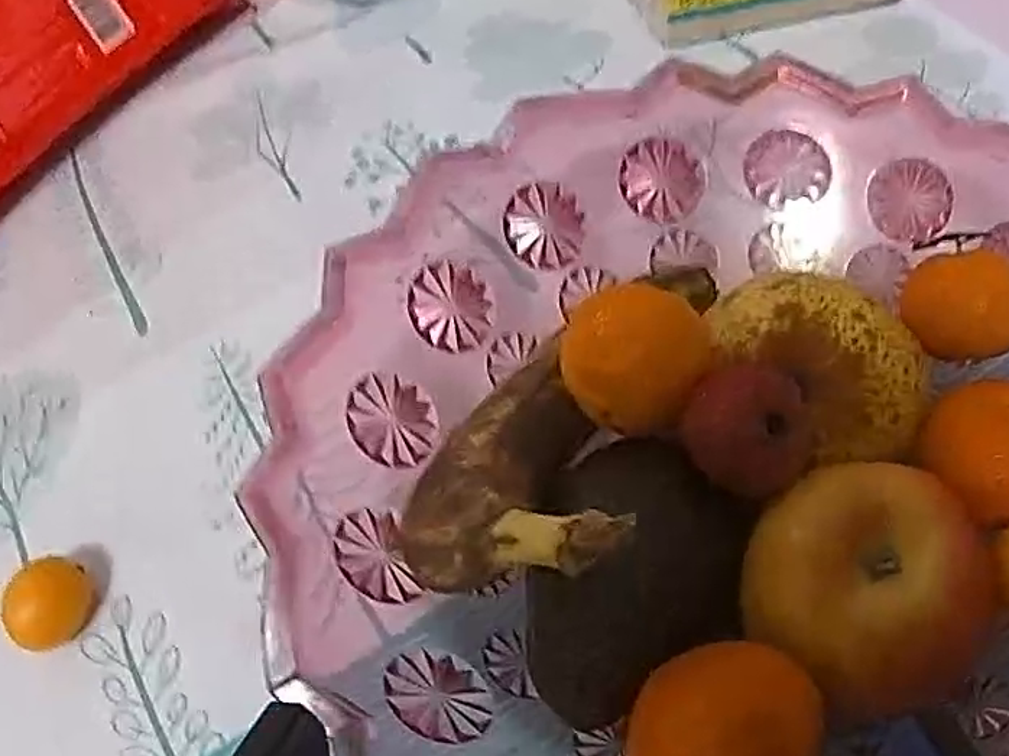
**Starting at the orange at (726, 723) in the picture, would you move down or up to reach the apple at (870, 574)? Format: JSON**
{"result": "up"}

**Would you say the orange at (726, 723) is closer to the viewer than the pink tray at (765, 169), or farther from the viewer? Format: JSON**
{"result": "closer"}

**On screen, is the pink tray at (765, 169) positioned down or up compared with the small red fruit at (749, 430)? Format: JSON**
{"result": "up"}

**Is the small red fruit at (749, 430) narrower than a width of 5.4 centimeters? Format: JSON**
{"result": true}

